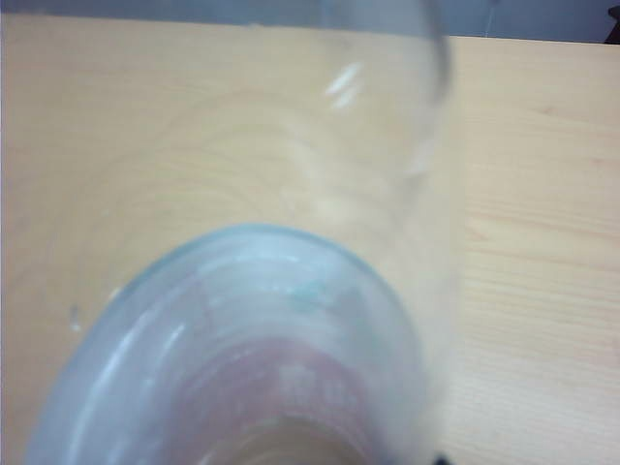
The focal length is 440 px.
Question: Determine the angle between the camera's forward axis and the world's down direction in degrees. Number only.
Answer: 49

